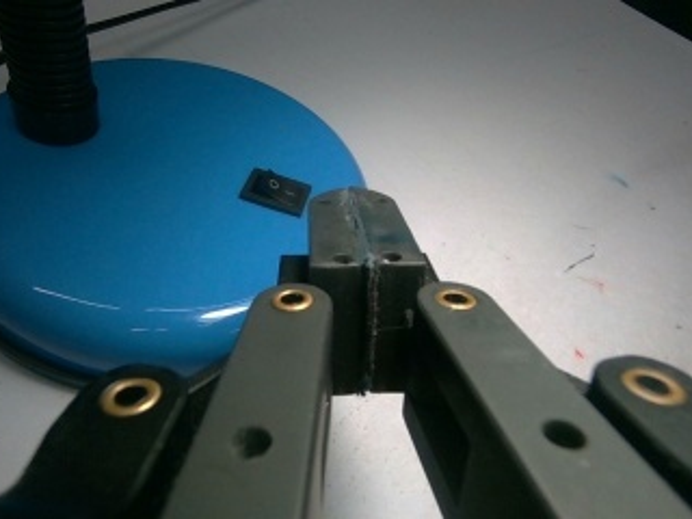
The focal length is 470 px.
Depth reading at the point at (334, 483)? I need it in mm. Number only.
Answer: 129
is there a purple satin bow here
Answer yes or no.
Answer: No
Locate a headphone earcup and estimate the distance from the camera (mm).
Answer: Not in frame
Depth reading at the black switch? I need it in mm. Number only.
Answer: 156
